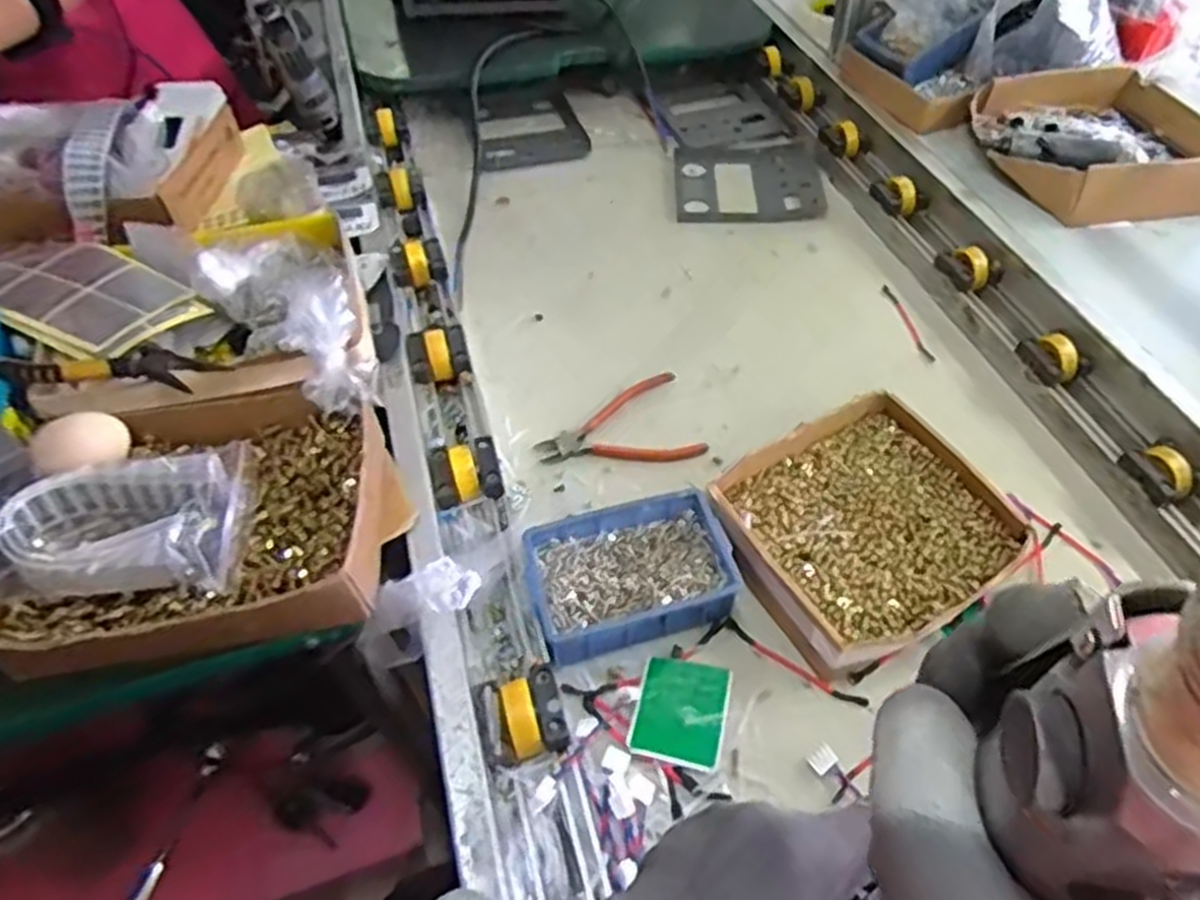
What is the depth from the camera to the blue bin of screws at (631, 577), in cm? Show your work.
Edge pixels: (530, 601), (730, 544)
Real size across the view ≈ 16.1 cm
Size in pixels = √((730 − 530)² + (601 − 544)²) = 208 px
Focal length ≈ 790 px
Depth = focal length × real size / size in pixels = 790 × 16.1 / 208 = 61.1 cm
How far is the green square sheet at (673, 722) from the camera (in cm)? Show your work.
Edge pixels: (695, 661), (670, 763)
Real size across the view ≈ 7.5 cm
Size in pixels = √((695 − 670)² + (763 − 661)²) = 105 px
Depth = focal length × real size / size in pixels = 790 × 7.5 / 105 = 56.4 cm
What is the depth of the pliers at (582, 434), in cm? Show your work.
Edge pixels: (534, 446), (674, 380)
Real size across the view ≈ 14.4 cm
Size in pixels = √((674 − 534)² + (446 − 380)²) = 155 px
Depth = focal length × real size / size in pixels = 790 × 14.4 / 155 = 73.4 cm
